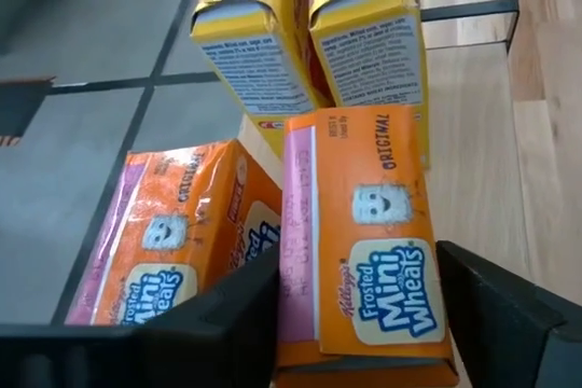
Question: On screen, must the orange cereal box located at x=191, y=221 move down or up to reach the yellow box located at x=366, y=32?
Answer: Up.

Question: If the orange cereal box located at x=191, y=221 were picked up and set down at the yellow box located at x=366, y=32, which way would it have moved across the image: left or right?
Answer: Right.

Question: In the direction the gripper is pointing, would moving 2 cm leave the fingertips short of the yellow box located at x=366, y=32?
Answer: Yes.

